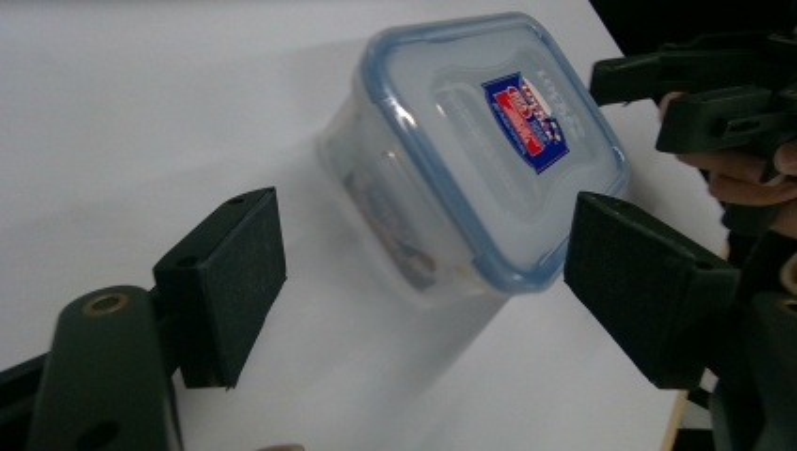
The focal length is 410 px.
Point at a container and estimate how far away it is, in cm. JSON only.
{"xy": [467, 143], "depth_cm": 12.9}
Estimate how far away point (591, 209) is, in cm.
9.7
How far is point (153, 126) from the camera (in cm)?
12.6
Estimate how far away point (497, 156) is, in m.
0.135
